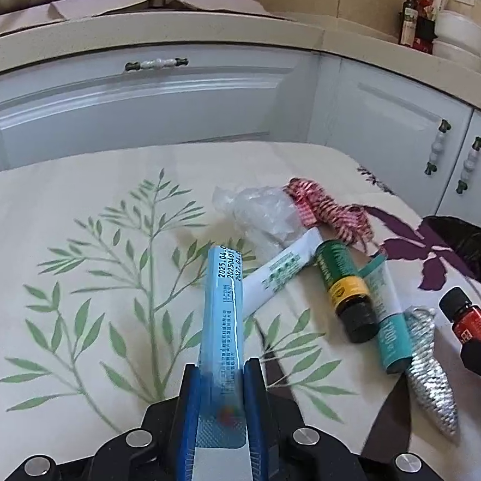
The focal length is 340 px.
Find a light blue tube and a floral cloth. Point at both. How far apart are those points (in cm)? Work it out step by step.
Light blue tube: at (221, 423), depth ≈ 11.3 cm
Floral cloth: at (20, 312), depth ≈ 18.1 cm
Offset in the image plane ≈ 12.9 cm
Depth offset = 18.1 - 11.3 = 6.8 cm
Straight-line distance = √(offset in the image plane² + depth offset²) = √(12.9² + 6.8²) = 14.6 cm
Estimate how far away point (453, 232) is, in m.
0.454
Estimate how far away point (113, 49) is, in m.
0.440
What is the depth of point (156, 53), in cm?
48.3
